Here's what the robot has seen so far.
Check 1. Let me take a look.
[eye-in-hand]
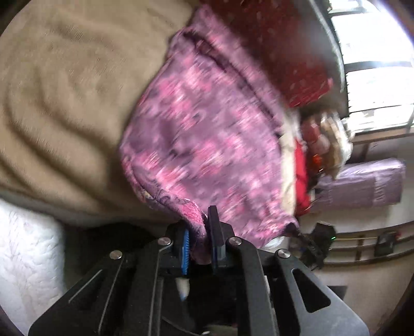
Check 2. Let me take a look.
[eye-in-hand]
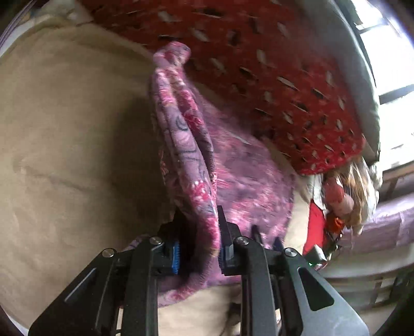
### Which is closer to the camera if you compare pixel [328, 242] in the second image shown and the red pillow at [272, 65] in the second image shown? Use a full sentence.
Comparing pixel [328, 242] in the second image shown with the red pillow at [272, 65] in the second image shown, the nearer to the camera is the red pillow at [272, 65] in the second image shown.

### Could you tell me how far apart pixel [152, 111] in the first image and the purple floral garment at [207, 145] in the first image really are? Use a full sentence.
The direct distance between pixel [152, 111] in the first image and the purple floral garment at [207, 145] in the first image works out to 8.5 cm.

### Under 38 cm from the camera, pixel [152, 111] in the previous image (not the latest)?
yes

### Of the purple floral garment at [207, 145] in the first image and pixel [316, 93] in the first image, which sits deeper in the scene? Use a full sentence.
Checking the purple floral garment at [207, 145] in the first image against pixel [316, 93] in the first image, the farther from the camera turns out to be pixel [316, 93] in the first image.

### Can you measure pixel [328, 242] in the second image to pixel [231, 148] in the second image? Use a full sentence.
The straight-line distance between pixel [328, 242] in the second image and pixel [231, 148] in the second image is 89.4 cm.

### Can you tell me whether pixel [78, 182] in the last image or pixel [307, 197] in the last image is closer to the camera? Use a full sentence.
Comparing pixel [78, 182] in the last image with pixel [307, 197] in the last image, the nearer to the camera is pixel [78, 182] in the last image.

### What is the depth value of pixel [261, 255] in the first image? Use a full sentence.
The camera's distance to pixel [261, 255] in the first image comes out to 6.7 cm.

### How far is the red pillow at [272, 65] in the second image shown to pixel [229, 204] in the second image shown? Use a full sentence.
Between the red pillow at [272, 65] in the second image shown and pixel [229, 204] in the second image shown, the distance is 27.5 cm.

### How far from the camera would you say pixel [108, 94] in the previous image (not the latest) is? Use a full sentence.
The distance from the camera to pixel [108, 94] in the previous image (not the latest) is 14.1 cm.

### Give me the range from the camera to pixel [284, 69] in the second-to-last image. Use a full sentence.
Pixel [284, 69] in the second-to-last image is at a depth of 49.3 cm.

